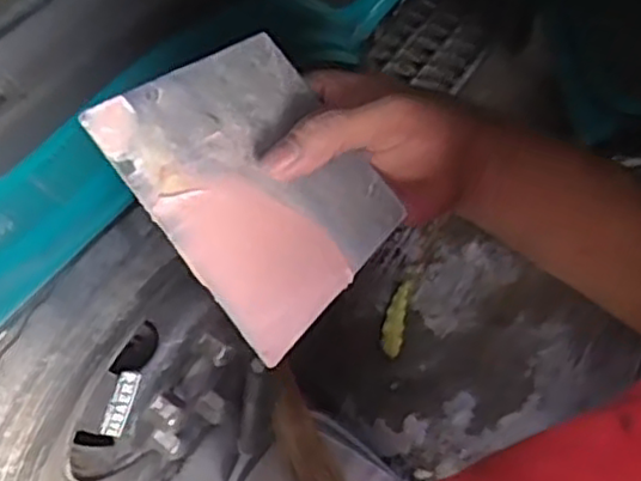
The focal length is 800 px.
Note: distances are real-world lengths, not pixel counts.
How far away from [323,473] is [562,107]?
2.371ft

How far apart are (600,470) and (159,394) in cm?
78.3

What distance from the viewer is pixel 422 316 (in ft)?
5.522

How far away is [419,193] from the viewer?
0.405m

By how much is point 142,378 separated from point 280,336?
0.705 metres

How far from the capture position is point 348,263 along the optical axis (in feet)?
1.227

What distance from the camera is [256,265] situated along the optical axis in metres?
0.370

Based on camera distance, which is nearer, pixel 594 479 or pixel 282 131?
pixel 594 479

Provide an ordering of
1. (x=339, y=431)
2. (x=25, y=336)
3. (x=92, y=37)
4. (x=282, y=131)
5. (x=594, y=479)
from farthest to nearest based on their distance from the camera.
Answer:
(x=339, y=431) > (x=25, y=336) > (x=92, y=37) > (x=282, y=131) > (x=594, y=479)

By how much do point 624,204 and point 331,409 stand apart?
4.102ft

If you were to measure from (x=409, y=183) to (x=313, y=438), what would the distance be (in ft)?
3.379

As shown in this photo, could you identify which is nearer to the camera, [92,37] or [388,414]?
[92,37]

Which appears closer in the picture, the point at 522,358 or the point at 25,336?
the point at 25,336

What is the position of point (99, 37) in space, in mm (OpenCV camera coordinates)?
(-180, -166, 643)

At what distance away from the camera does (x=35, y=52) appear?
1.996 ft

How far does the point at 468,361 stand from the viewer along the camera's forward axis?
1.681m

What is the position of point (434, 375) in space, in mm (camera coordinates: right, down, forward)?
(235, 277, 1652)

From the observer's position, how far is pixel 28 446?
865 mm

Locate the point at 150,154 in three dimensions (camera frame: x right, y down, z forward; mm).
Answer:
(-80, -40, 369)

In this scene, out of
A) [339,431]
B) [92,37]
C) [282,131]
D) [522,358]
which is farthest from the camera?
[522,358]

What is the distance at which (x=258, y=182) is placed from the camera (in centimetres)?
37.6

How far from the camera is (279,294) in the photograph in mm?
368

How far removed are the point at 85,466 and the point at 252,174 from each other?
0.930 m
